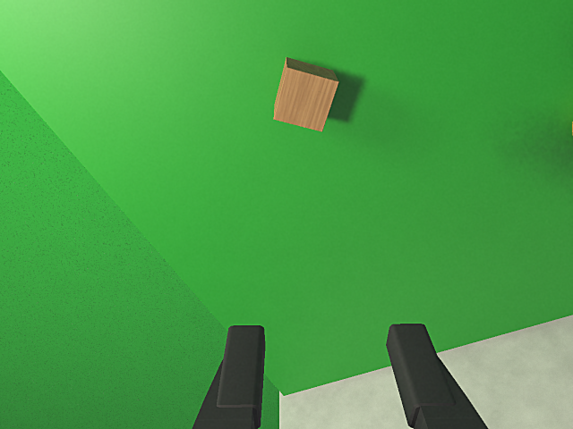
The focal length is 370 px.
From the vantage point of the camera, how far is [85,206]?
1225 millimetres

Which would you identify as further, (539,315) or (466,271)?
(539,315)

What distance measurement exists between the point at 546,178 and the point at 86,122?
538mm

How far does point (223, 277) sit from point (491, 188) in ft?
1.220

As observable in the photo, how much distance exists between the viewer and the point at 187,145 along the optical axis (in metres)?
0.416

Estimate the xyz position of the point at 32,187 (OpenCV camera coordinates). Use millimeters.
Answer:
(-818, -88, 1182)

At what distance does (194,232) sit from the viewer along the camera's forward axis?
48.4 cm

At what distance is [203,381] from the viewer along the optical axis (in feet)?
5.832

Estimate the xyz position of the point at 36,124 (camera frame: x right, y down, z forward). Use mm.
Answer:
(-729, -262, 1069)

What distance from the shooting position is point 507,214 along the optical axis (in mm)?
473

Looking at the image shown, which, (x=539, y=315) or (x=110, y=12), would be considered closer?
(x=110, y=12)

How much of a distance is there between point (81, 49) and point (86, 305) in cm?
138.1

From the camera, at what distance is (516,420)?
0.510 metres

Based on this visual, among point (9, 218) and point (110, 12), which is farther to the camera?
point (9, 218)

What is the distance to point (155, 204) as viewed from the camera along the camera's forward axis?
1.505 ft

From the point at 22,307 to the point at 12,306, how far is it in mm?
40

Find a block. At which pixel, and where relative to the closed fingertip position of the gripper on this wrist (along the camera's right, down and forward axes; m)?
(304, 95), offset (0.005, -0.146, 0.231)

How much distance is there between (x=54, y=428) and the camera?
200.7cm
